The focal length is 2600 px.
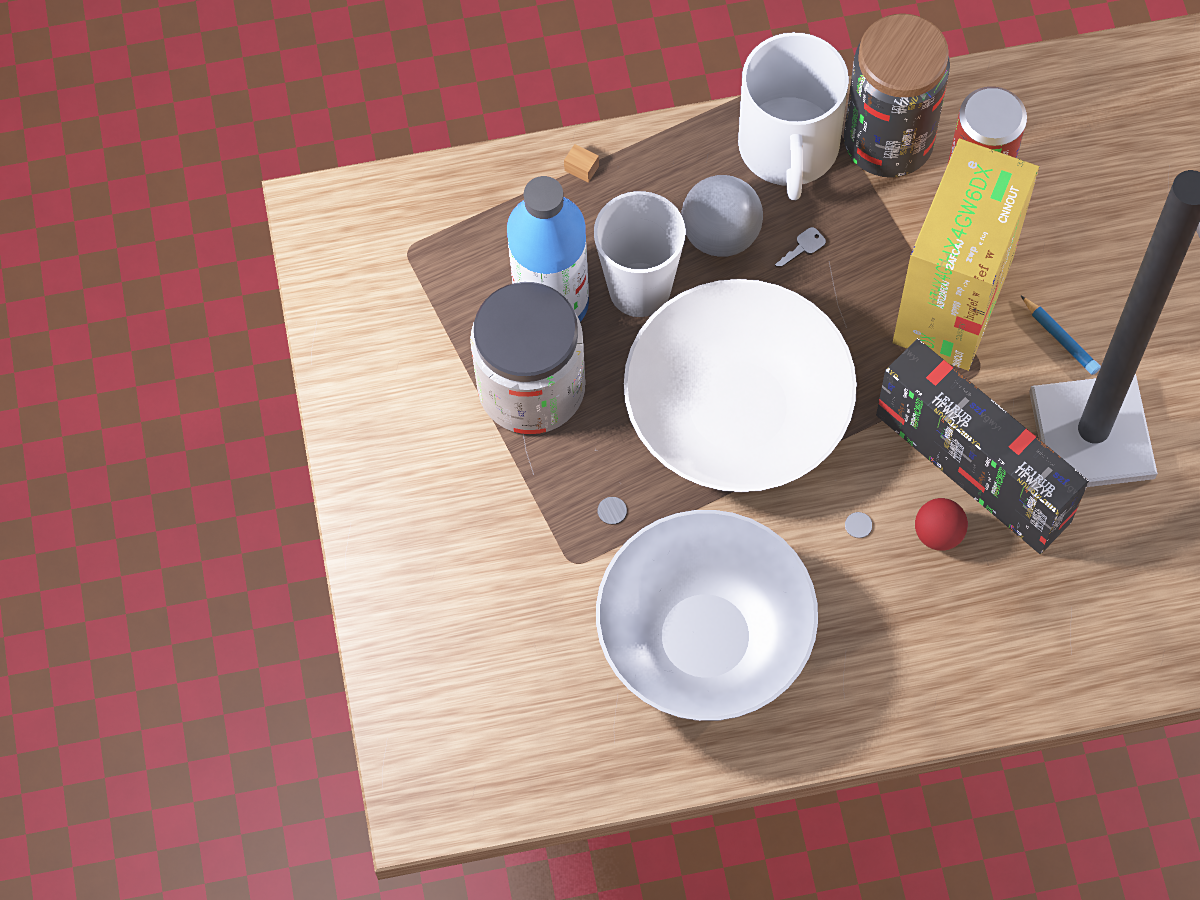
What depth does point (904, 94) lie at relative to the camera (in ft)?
6.71

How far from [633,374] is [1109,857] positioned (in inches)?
37.60

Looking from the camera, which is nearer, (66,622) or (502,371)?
(502,371)

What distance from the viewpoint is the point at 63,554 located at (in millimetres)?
2859

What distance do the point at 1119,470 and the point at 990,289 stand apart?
200 mm

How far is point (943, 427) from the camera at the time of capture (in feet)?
6.56

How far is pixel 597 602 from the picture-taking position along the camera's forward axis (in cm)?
197.1

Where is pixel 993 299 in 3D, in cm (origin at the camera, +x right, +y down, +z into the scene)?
(31.2, -11.9, 205.9)

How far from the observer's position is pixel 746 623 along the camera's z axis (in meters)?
2.02

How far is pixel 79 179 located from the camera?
3037 mm

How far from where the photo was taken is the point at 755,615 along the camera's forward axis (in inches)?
79.53

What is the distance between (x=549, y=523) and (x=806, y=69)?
0.44 meters

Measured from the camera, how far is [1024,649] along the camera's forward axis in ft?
6.60

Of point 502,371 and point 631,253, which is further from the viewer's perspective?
point 631,253

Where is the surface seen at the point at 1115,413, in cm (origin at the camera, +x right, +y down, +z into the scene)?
(39.9, -2.8, 200.9)

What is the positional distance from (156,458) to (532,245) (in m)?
1.02
